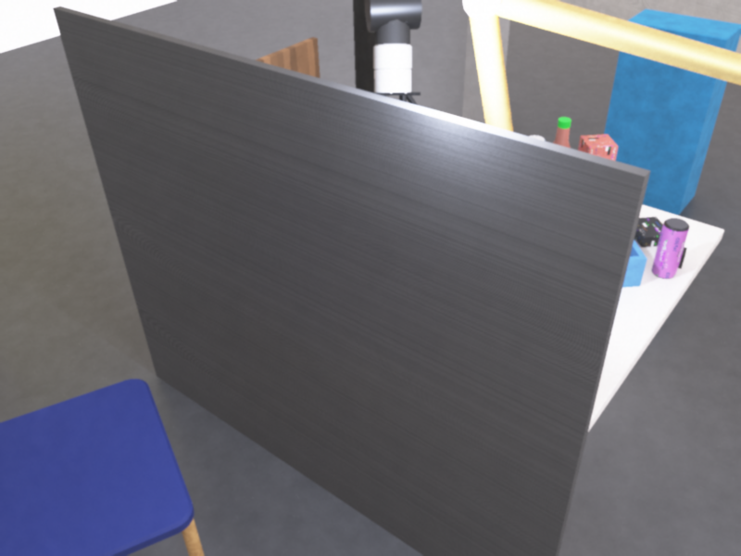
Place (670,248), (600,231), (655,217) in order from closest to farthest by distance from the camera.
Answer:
(600,231) → (670,248) → (655,217)

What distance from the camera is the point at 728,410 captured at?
82.94 inches

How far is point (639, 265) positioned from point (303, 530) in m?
1.056

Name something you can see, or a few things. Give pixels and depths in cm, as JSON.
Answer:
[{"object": "can", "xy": [670, 247], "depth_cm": 153.0}]

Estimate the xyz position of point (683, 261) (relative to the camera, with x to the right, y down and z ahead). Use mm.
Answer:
(711, -37, 1600)

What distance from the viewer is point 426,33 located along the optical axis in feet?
16.467

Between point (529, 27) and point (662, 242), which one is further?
point (529, 27)

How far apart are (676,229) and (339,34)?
4.003 meters

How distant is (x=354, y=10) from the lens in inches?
60.21

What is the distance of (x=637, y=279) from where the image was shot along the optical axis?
1.550 metres

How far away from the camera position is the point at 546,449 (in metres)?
1.274

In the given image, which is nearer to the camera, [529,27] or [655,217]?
[655,217]

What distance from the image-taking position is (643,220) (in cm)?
172.8

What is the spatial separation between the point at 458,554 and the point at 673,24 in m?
2.147

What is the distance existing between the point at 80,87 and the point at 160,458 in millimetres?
903

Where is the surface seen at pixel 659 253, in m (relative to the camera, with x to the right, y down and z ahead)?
(0.640, -0.054, 1.555)

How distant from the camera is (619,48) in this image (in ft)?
3.682

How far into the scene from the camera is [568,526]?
180.5 centimetres
